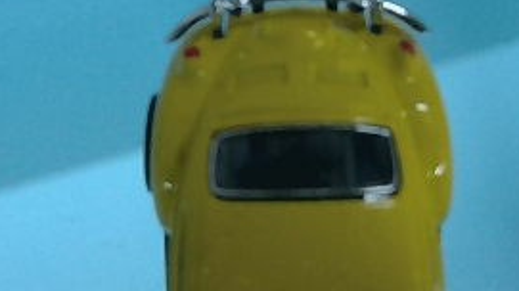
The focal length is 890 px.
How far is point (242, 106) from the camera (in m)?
0.138
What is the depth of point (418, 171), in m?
0.139
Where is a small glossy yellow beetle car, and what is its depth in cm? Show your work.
Position in the image: (301, 161)
Opposite edges: (168, 265), (440, 262)
Apparent size = sqrt((440 - 168)^2 + (265 - 262)^2) = 272 px
Physical size ≈ 4.2 cm
Depth = focal length * physical size / apparent size = 890 * 4.2 / 272 = 13.7 cm
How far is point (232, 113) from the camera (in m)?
0.138
